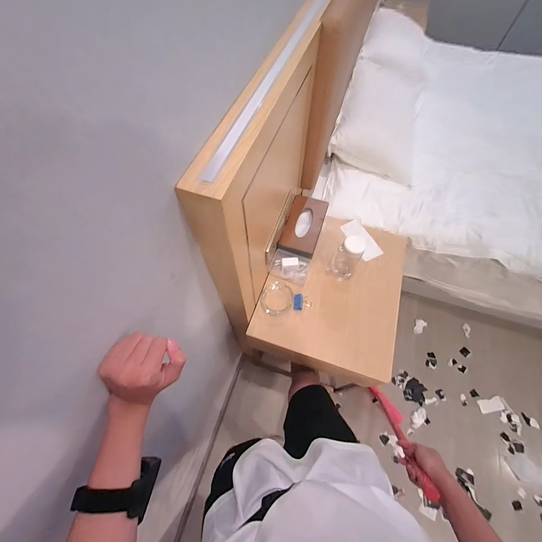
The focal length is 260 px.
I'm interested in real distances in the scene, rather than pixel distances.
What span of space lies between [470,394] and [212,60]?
1.775 metres

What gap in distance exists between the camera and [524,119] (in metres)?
1.297

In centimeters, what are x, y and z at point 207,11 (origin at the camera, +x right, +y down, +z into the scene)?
(-12.9, -53.0, 53.3)

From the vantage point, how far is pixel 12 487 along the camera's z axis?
246mm

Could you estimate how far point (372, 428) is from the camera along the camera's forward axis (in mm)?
1225

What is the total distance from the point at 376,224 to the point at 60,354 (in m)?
1.030

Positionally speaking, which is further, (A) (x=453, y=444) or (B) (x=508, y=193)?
(A) (x=453, y=444)

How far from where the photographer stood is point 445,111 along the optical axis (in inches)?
54.10

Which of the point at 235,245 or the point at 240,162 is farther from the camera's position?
the point at 235,245

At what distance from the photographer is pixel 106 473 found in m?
0.311

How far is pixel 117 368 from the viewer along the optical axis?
0.308 m

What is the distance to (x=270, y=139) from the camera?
488mm

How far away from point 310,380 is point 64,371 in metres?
0.669

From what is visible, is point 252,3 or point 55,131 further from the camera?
point 252,3

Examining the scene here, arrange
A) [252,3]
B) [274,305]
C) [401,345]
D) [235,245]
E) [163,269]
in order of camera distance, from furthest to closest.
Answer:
1. [401,345]
2. [274,305]
3. [252,3]
4. [235,245]
5. [163,269]

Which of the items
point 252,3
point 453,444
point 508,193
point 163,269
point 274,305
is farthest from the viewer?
point 453,444

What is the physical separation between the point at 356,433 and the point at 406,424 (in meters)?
0.255

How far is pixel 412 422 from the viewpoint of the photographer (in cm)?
126.3

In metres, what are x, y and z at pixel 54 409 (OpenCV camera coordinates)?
(-0.228, 0.146, 0.274)

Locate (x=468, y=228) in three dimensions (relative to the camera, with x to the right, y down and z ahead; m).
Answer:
(0.770, -0.167, 1.017)

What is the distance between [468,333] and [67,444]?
5.925 feet

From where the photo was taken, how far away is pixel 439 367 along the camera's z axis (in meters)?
1.398

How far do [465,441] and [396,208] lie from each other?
114.4cm
